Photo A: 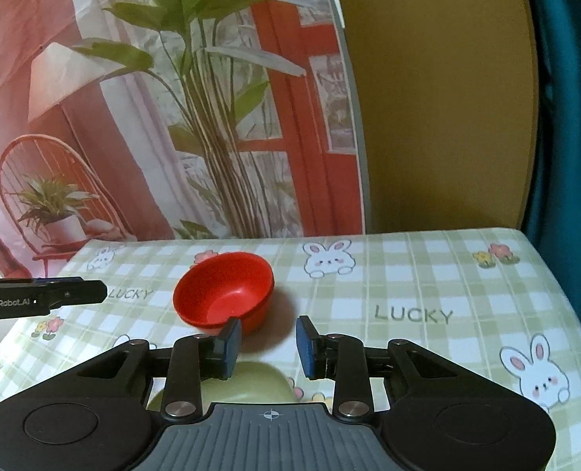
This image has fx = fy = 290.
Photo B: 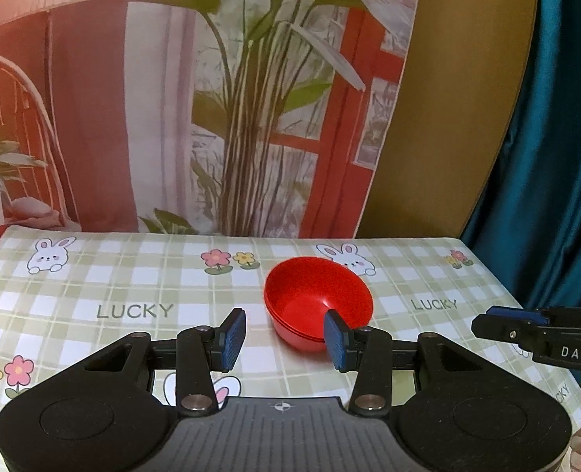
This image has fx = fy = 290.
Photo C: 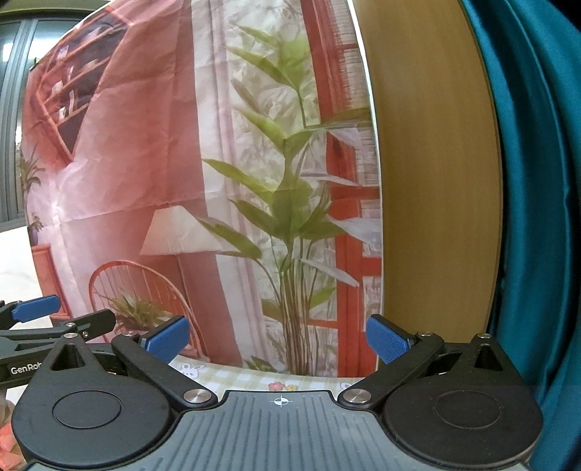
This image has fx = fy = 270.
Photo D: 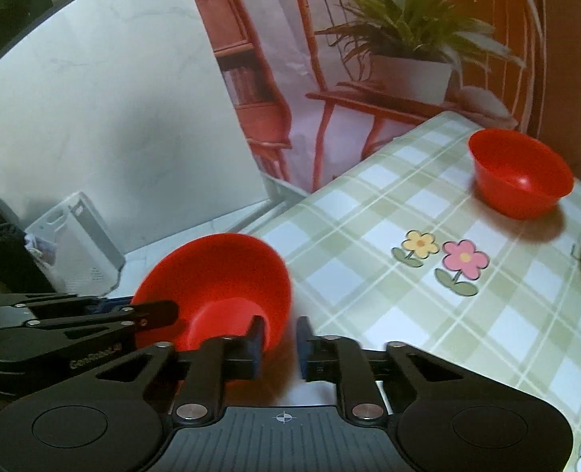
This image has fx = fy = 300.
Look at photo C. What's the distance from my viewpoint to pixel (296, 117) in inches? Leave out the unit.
20.5
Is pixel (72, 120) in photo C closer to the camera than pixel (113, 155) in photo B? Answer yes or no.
no
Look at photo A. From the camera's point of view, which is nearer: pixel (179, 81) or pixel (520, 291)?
pixel (520, 291)
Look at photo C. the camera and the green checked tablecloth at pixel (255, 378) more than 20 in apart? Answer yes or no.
yes
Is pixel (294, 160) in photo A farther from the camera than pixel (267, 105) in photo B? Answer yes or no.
yes
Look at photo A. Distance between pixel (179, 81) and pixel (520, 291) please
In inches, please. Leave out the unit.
21.9
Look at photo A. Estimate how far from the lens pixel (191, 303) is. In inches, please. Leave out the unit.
12.9
